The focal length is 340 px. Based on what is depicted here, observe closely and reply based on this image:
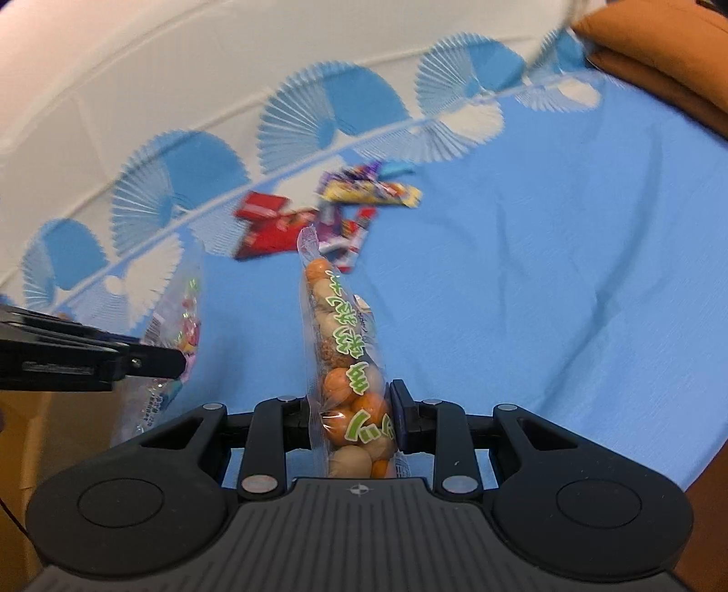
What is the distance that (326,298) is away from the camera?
13.9 cm

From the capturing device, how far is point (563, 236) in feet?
0.988

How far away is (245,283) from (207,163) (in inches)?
9.79

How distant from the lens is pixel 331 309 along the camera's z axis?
136 mm

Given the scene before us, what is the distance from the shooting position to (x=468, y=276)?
31.1 centimetres

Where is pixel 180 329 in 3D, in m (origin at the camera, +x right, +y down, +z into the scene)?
(-0.115, 0.015, 0.196)

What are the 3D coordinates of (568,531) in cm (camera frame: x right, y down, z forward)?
(3.4, 3.7, 3.9)

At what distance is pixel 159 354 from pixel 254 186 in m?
0.414

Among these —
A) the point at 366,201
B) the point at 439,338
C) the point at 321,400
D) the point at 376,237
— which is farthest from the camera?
the point at 366,201

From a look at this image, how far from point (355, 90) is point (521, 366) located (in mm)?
512

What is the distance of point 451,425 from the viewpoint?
3.29 inches

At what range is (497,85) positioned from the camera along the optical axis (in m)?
0.533

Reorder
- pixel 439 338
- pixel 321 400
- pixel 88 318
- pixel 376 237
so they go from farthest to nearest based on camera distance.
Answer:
pixel 88 318, pixel 376 237, pixel 439 338, pixel 321 400

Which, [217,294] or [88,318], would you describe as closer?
[217,294]

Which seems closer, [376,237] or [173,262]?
[376,237]

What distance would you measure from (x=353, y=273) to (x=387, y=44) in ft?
1.481

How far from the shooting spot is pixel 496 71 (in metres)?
0.523

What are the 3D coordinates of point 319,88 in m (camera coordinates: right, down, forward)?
(-0.069, -0.366, 0.488)

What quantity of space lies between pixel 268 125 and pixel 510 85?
48.2cm

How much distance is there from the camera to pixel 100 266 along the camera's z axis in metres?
0.487

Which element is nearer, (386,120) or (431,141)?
(431,141)

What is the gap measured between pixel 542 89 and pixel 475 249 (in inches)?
19.67

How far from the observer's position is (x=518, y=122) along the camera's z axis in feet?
1.503
